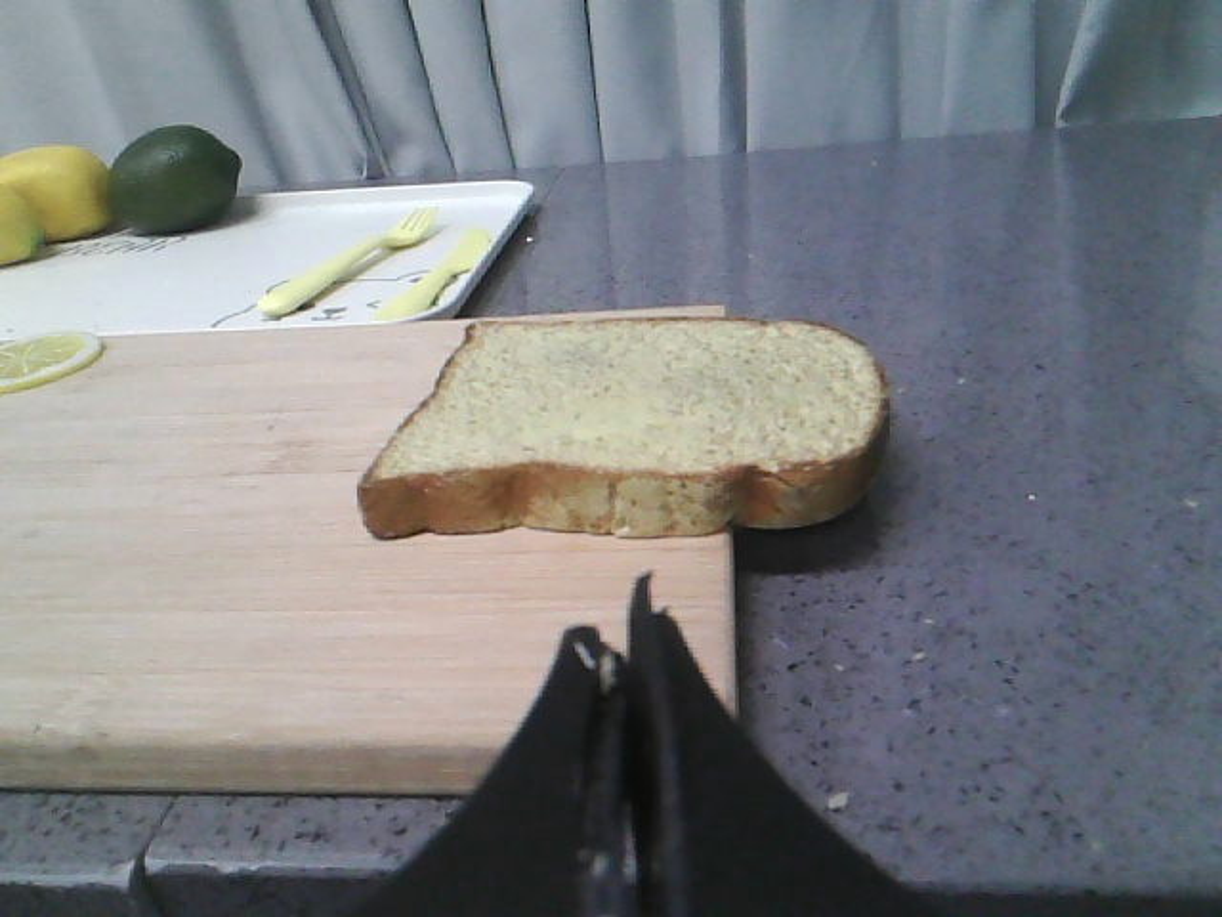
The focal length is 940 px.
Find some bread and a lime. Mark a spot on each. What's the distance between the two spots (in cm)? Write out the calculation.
Bread: pixel (638, 428), depth ≈ 26.4 cm
Lime: pixel (176, 172), depth ≈ 60.1 cm
Gap across the image ≈ 32.6 cm
Depth gap = 60.1 - 26.4 = 33.7 cm
Straight-line distance = √(gap across the image² + depth gap²) = √(32.6² + 33.7²) = 46.9 cm
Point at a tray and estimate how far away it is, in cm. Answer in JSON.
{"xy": [125, 281], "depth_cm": 54.0}
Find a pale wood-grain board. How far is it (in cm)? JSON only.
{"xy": [210, 631], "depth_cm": 22.7}
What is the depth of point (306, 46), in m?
0.70
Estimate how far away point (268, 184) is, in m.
0.77
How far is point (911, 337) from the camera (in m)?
0.39
